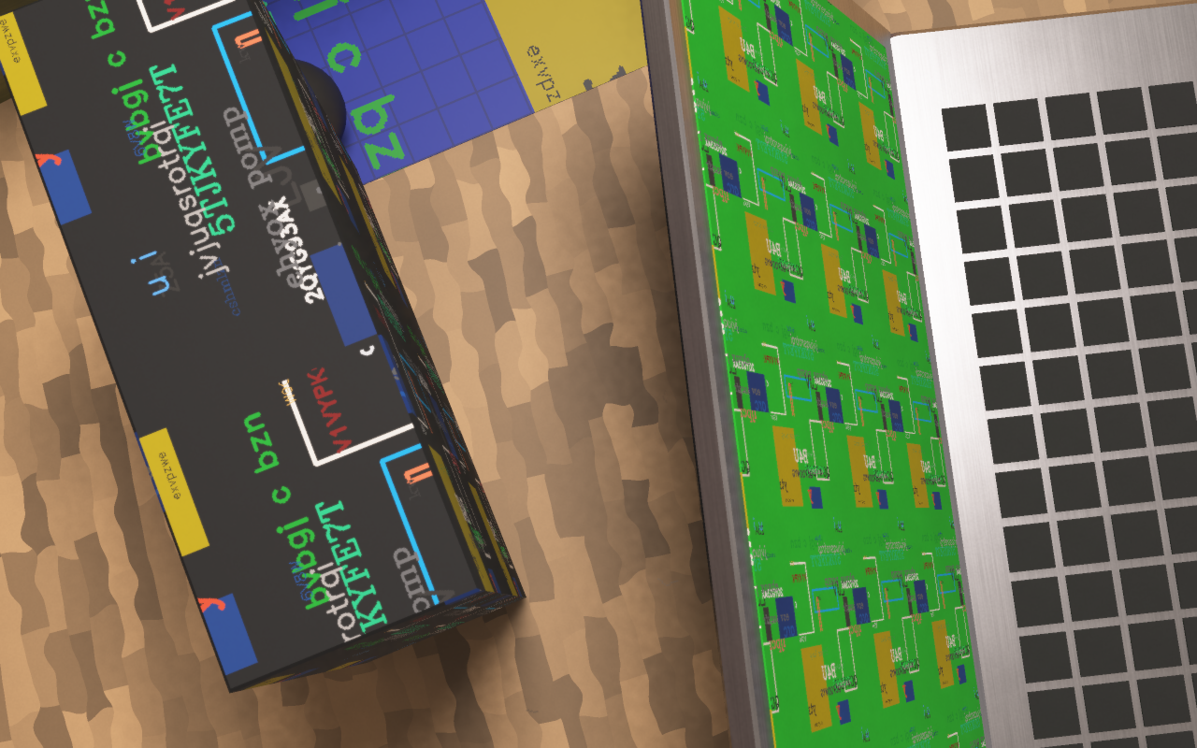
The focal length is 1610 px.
**Question:** Is it the box near (254,334) or the spot at pixel (569,338) that's closer to the camera?
**Answer:** The box near (254,334)

**Question:** what depth is the spot at pixel (228,425) at
No need to be exact.
**Answer:** 365 mm

**Question:** Which one is farther, camera-wise: the spot at pixel (324,352) or the spot at pixel (941,559)?
**Answer:** The spot at pixel (941,559)

**Question:** Quick one: depth of the spot at pixel (44,268)? No need to be exact.
**Answer:** 588 mm

**Question:** Give the 3D distance separating the spot at pixel (44,268) and the box near (254,334). No need to be exact.
**Answer:** 254 mm

